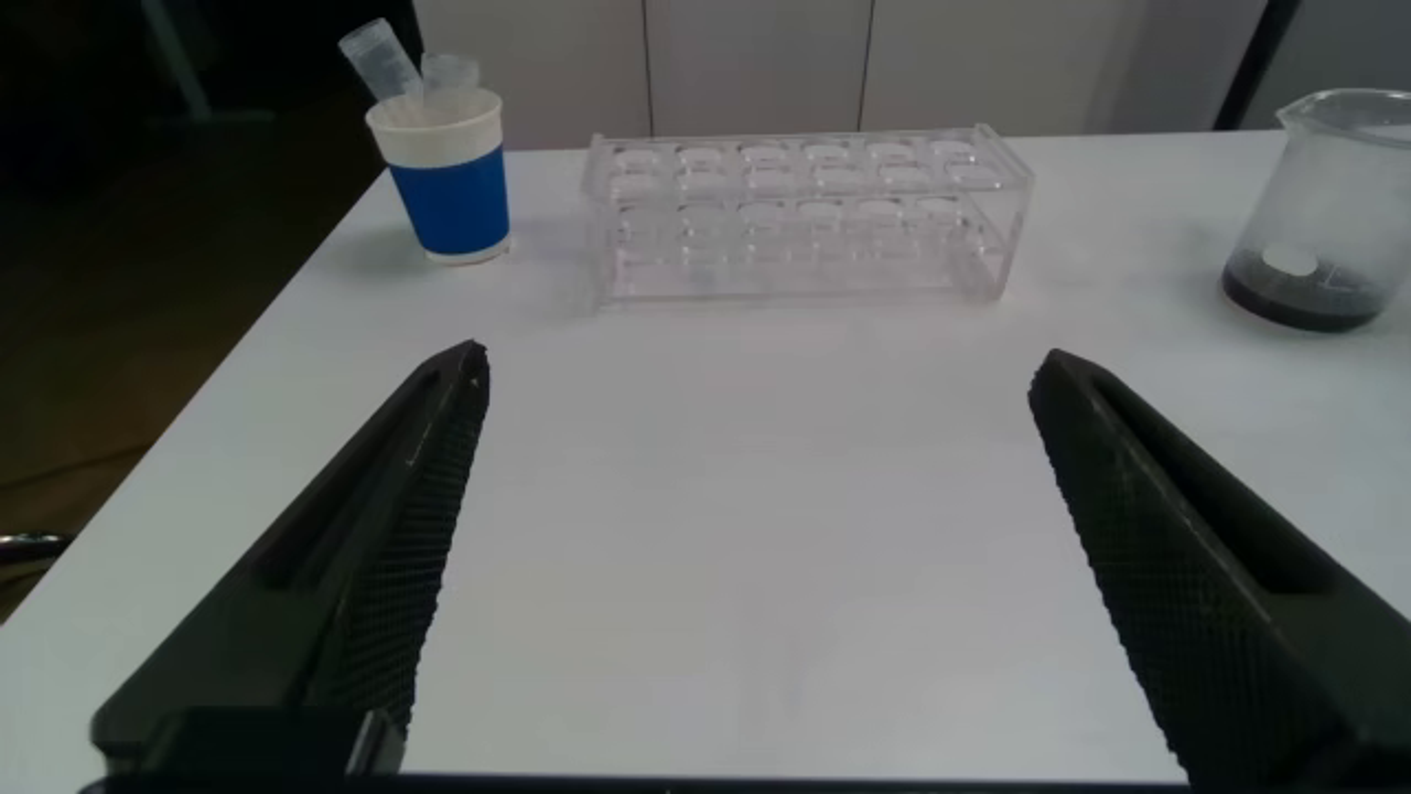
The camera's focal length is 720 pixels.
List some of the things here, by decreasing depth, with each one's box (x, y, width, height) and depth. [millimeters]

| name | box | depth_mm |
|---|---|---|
| blue white paper cup | [366, 88, 143, 177] | 418 |
| clear plastic tube | [340, 18, 83, 108] | 408 |
| clear plastic tube | [421, 53, 57, 71] | 399 |
| clear beaker | [1221, 88, 190, 243] | 354 |

